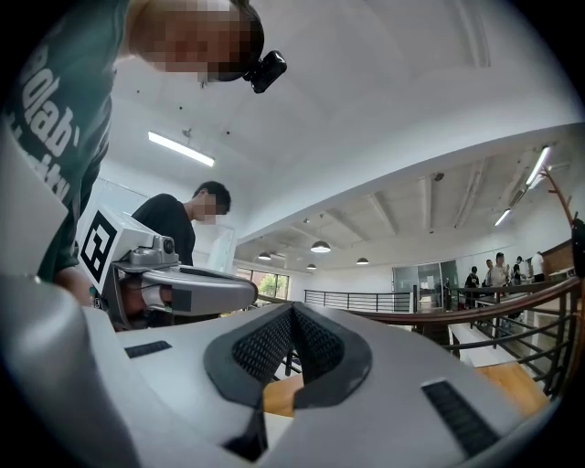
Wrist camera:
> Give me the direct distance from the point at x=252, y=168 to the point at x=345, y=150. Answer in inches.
88.8 in.
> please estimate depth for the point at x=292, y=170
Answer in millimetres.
2279 mm.
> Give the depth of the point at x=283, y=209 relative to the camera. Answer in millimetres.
2102 mm.
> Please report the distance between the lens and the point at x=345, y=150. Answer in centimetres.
149.7 cm.
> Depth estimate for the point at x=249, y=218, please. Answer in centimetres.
312.6 cm.
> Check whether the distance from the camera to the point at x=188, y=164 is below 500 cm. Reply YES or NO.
YES.
